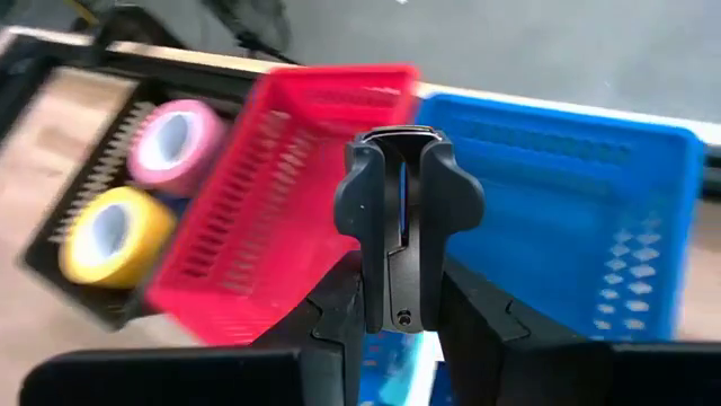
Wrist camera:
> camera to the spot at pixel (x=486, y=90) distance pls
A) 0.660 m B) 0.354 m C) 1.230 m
C)
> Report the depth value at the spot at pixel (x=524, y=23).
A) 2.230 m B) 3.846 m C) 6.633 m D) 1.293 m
D)
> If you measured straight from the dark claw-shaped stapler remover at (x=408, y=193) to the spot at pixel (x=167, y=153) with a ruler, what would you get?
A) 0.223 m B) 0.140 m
A)
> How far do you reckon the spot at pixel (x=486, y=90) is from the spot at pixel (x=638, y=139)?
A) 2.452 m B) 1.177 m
B)
